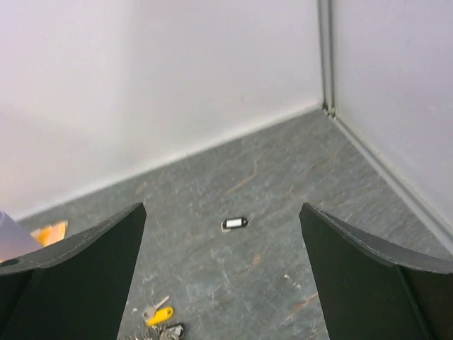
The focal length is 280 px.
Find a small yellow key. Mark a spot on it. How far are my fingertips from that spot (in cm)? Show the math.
Where the fingertips would meet: pixel (221, 209), depth ≈ 14.9 cm
Small yellow key: pixel (163, 314), depth ≈ 45.1 cm
Ahead = object depth − fingertip depth = 45.1 − 14.9 = 30.2 cm
Right of the fingertips ≈ -10.0 cm
Down from the fingertips ≈ 21.6 cm
Distance = √(ahead² + right² + down²) = √(30.2² + (-10.0)² + 21.6²) = 38.5 cm
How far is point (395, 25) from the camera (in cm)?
41.1
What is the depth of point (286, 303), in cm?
41.2
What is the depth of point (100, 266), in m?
0.097
